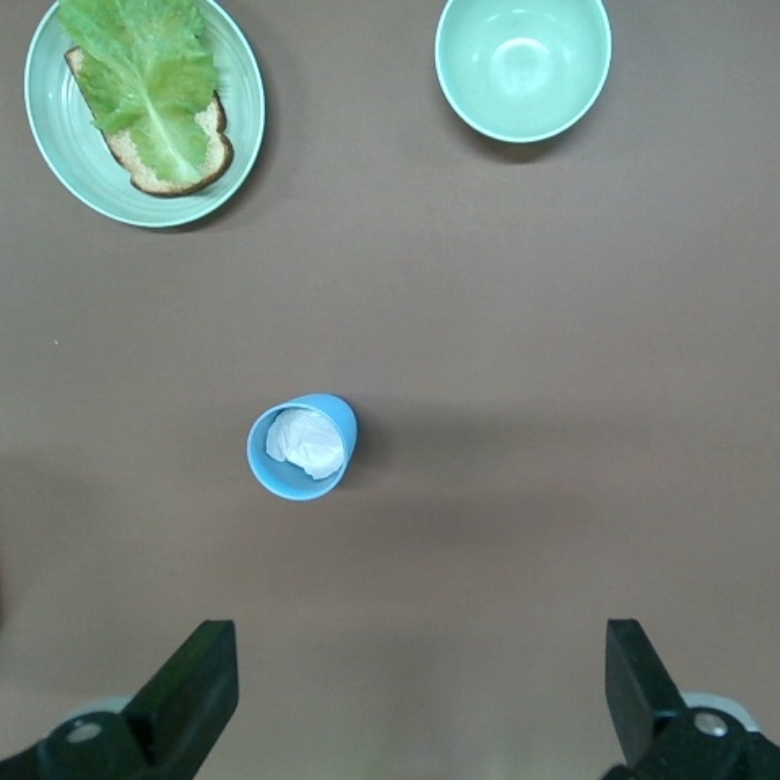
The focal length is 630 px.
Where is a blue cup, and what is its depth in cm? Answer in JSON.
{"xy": [286, 480], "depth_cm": 52.1}
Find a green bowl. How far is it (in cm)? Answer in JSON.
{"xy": [520, 64], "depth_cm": 52.0}
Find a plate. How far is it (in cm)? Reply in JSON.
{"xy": [70, 142], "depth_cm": 53.6}
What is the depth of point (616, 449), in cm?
59.4
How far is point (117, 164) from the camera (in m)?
0.54
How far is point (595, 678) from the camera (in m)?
0.64
